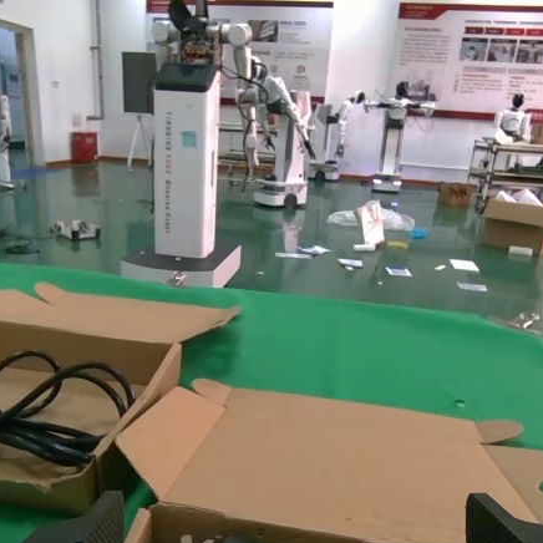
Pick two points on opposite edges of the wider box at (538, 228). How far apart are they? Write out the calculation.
Actual size ~ 39.9 cm
Edges: (537, 253), (540, 207)
Apparent size = sqrt((540 - 537)**2 + (253 - 207)**2) = 46 px
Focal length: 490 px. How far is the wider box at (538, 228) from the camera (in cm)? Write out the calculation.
Depth = focal length * actual size / apparent size = 490 * 39.9 / 46 = 425.0 cm
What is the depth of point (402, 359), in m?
0.605
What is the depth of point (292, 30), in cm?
640.6
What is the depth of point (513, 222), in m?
4.350
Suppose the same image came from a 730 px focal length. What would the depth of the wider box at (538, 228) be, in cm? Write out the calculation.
Depth = focal length * actual size / apparent size = 730 * 39.9 / 46 = 633.2 cm
